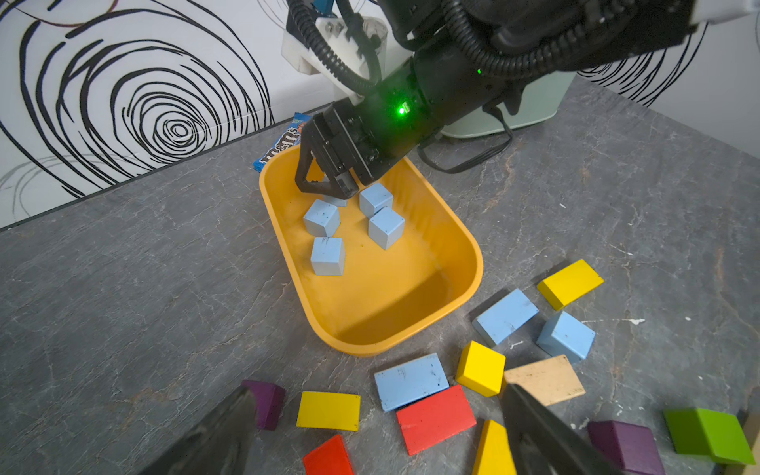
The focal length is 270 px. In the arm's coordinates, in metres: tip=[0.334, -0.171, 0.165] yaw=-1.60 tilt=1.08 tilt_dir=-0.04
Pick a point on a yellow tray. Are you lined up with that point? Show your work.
Yellow tray: pixel (369, 349)
Going straight down, the gripper lands at: (373, 419)
Error right in the image ≈ -0.004 m
Error up in the image ≈ 0.038 m
Image right, in the arm's axes = (cos(yaw), sin(yaw)) = (cos(-1.60), sin(-1.60)) = (-0.029, -1.000)
Image up, in the arm's axes = (-sin(yaw), cos(yaw)) = (1.000, -0.029)
Move = error right × image right + error up × image up = -0.004 × (-0.029, -1.000) + 0.038 × (1.000, -0.029) = (0.038, 0.003) m
New position = tip + move = (0.334, -0.171) + (0.038, 0.003) = (0.372, -0.168) m
Length of the move = √(0.038² + 0.003²) = 0.038 m
Lined up (within 0.02 m)? 0.038 ≥ 0.02, so no
